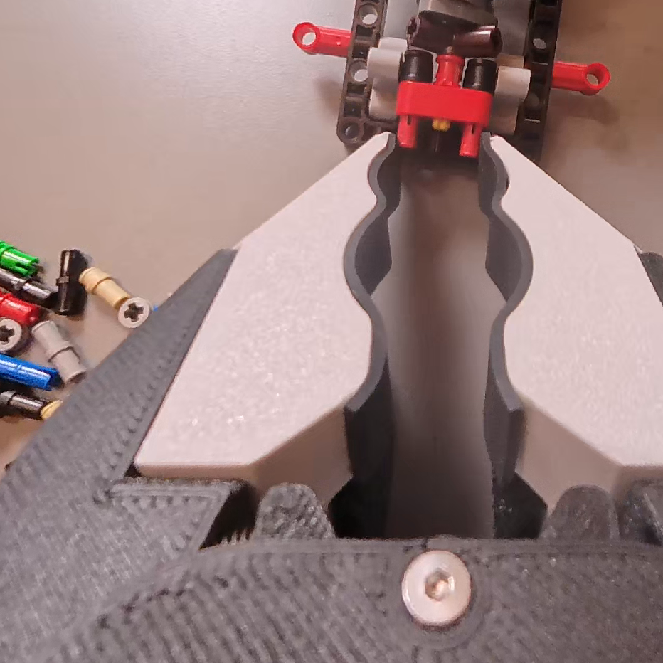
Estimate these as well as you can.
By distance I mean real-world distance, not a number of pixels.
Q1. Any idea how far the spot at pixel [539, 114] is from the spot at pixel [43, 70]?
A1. 143 millimetres

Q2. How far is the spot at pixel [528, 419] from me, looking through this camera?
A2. 71 millimetres

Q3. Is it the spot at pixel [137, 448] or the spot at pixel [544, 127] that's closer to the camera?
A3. the spot at pixel [137, 448]

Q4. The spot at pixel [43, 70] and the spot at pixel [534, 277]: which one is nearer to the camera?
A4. the spot at pixel [534, 277]

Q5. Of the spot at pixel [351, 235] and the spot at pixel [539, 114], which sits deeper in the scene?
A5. the spot at pixel [539, 114]

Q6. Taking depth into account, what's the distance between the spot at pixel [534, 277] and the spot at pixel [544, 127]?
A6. 73 millimetres

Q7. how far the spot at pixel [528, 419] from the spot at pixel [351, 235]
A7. 44 millimetres

